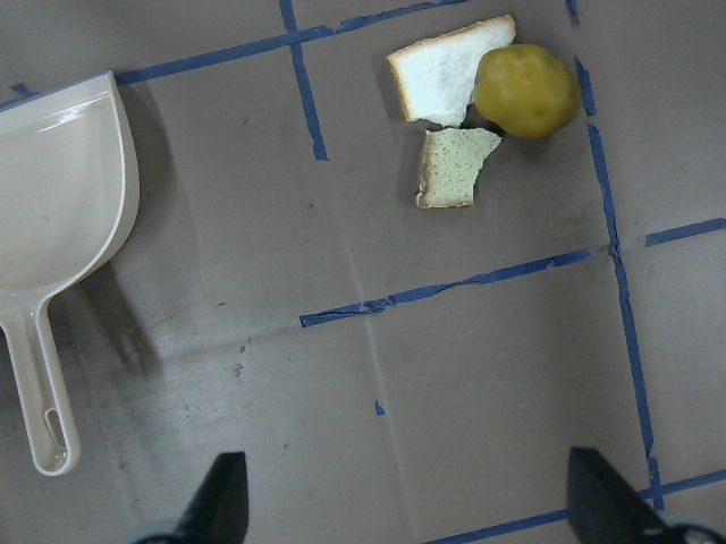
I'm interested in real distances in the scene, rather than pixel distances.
What's the length of the vector from the spot at (231, 88) to the spot at (370, 40)? Tell me briefly.
Answer: Around 12.5 cm.
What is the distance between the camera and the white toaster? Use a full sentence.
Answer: This image doesn't seem to have a white toaster in it.
Give the pixel coordinates of a yellow lemon-like fruit.
Answer: (524, 91)
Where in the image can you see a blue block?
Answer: I don't see a blue block.
